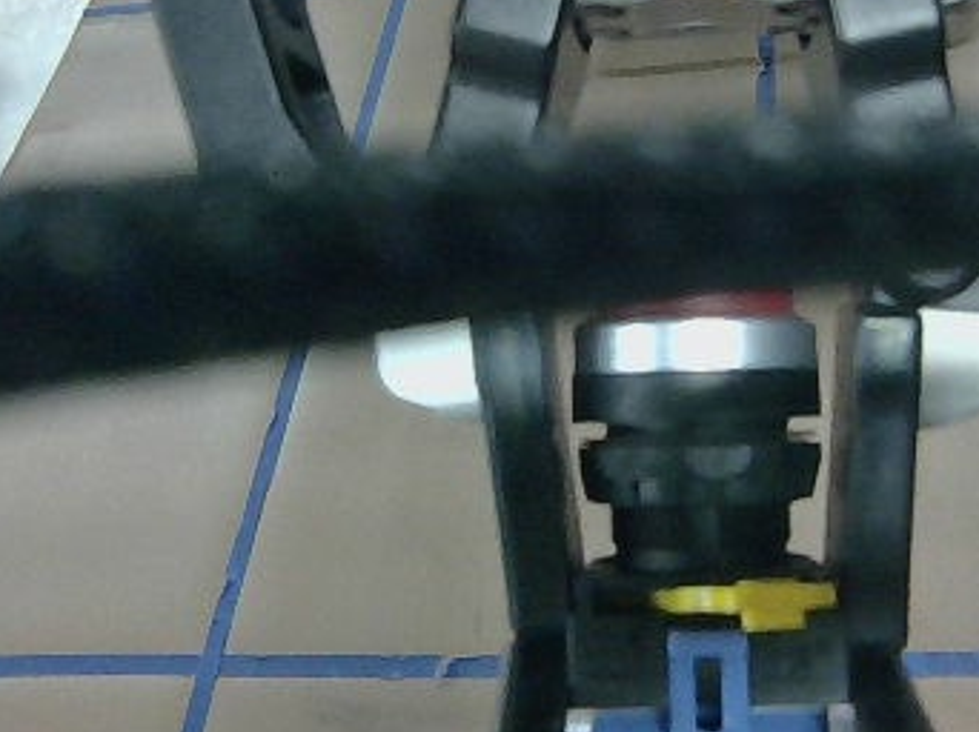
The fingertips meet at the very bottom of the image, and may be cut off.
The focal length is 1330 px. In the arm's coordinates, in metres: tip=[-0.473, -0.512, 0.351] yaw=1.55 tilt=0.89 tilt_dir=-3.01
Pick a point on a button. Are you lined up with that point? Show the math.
Button: pixel (697, 416)
Going straight down, the gripper lands at: (697, 720)
Gap right in the picture ≈ 0.007 m
Gap up in the picture ≈ 0.017 m
Picture right, in the arm's axes = (cos(yaw), sin(yaw)) = (cos(1.55), sin(1.55)) = (0.021, 1.000)
Picture up, in the arm's axes = (-sin(yaw), cos(yaw)) = (-1.000, 0.021)
Move = gap right × picture right + gap up × picture up = 0.007 × (0.021, 1.000) + 0.017 × (-1.000, 0.021) = (-0.017, 0.007) m
Target = tip + move = (-0.473, -0.512) + (-0.017, 0.007) = (-0.490, -0.505) m
Distance to move = √((-0.017)² + 0.007²) = 0.018 m
Lined up (within 0.02 m)? 0.018 < 0.02, so yes
